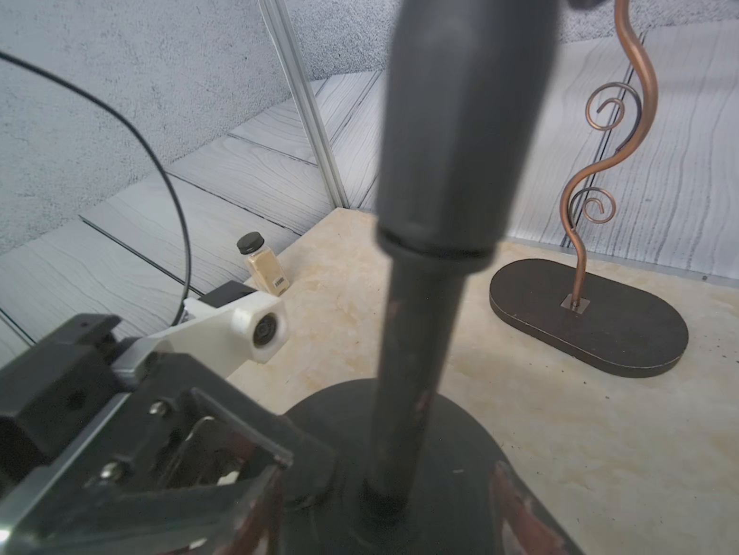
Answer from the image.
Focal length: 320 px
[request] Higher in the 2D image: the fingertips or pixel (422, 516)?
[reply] The fingertips
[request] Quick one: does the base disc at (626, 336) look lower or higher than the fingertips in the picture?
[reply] Higher
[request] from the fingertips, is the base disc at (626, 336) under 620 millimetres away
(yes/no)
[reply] Yes
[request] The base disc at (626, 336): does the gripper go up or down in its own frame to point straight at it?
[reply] Down
